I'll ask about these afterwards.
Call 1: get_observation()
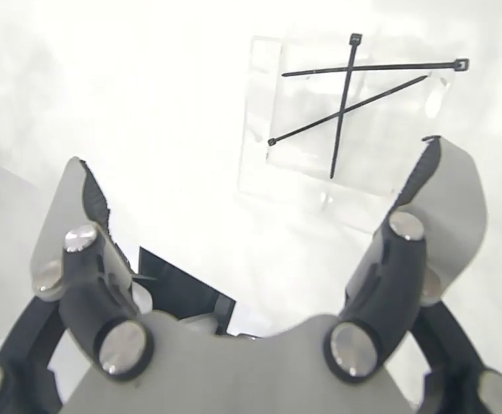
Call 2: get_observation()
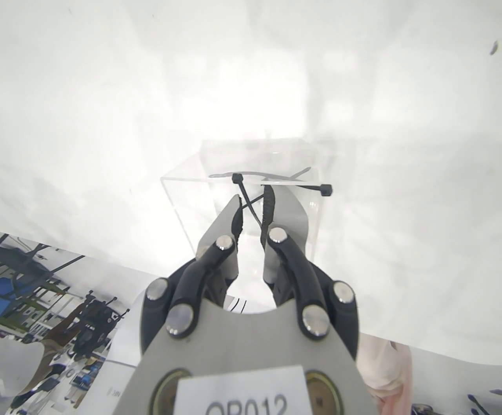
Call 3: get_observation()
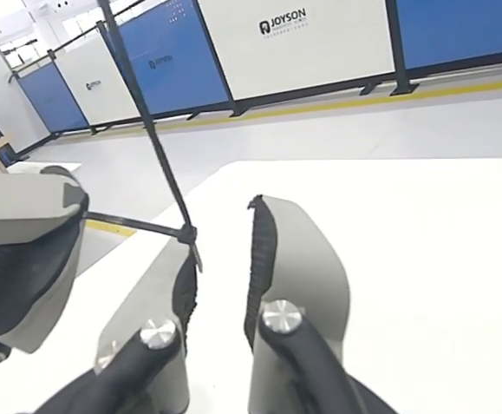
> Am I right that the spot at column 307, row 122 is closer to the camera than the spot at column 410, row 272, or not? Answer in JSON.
{"answer": false}
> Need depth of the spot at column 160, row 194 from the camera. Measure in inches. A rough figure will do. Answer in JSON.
{"answer_in": 98}
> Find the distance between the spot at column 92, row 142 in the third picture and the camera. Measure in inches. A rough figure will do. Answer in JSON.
{"answer_in": 169}
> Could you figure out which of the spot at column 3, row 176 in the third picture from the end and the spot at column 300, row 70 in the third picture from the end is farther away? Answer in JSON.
{"answer": "spot at column 3, row 176 in the third picture from the end"}
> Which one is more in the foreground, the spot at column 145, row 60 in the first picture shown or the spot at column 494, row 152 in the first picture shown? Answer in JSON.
{"answer": "spot at column 494, row 152 in the first picture shown"}
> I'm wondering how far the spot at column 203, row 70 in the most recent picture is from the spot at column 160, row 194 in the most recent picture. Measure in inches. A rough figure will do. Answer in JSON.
{"answer_in": 54}
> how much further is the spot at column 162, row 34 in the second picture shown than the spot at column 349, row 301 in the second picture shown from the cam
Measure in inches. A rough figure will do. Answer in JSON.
{"answer_in": 1}
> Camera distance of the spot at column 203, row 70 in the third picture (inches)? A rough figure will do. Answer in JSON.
{"answer_in": 131}
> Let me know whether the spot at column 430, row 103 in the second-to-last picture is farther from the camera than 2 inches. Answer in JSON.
{"answer": true}
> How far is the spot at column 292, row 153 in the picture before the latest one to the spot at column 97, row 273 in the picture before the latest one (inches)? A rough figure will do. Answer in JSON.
{"answer_in": 146}
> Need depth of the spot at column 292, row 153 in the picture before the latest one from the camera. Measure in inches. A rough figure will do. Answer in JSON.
{"answer_in": 5}
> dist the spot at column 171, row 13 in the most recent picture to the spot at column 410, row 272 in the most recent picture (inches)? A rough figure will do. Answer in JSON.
{"answer_in": 132}
